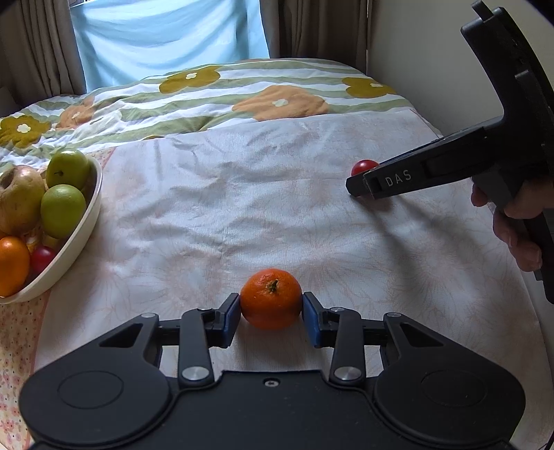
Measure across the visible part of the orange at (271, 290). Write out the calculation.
True size ≈ 3.5 cm
Edges: (271, 268), (271, 329)
Size in pixels = 329 − 268 = 61 px
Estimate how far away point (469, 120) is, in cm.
59.4
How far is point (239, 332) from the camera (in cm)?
15.8
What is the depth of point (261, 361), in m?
0.147
